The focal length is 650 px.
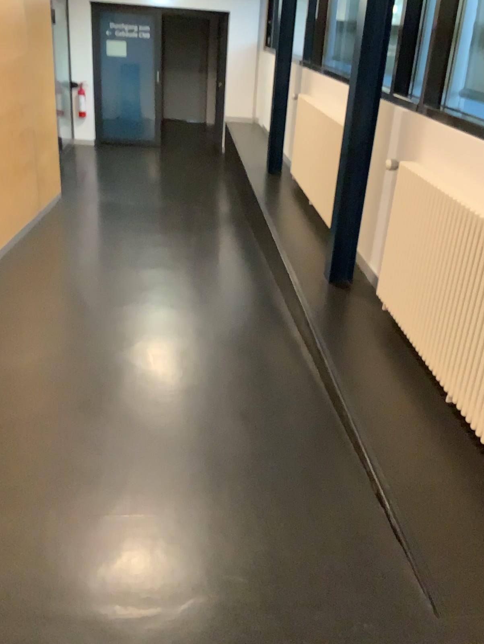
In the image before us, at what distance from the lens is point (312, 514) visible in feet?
7.12

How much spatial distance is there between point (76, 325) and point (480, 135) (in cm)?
232

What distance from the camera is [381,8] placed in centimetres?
350

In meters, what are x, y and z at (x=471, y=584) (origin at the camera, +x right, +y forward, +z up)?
(0.67, 1.87, -0.77)

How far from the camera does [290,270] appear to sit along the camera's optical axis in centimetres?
433

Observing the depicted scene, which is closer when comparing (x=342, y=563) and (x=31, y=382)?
(x=342, y=563)

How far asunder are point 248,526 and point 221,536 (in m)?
0.10

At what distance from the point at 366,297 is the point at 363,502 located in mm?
1852

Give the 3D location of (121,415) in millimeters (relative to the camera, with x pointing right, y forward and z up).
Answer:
(-508, 2746, -397)

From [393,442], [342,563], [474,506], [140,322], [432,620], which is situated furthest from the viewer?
[140,322]

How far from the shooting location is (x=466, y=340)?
8.24ft

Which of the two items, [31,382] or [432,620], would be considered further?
[31,382]

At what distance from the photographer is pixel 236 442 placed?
260 cm

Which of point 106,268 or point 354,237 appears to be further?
point 106,268

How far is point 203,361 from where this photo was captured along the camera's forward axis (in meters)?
3.32

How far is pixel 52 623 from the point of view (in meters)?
1.68

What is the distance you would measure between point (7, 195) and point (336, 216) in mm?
2511

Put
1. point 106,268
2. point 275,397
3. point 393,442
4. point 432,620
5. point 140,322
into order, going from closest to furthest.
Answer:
point 432,620 < point 393,442 < point 275,397 < point 140,322 < point 106,268

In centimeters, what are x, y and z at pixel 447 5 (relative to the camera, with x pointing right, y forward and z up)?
(112, 350, 172)

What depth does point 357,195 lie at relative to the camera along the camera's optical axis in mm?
3908

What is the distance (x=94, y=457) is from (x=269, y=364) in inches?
46.1

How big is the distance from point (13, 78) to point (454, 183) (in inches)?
143

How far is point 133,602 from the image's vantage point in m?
1.76
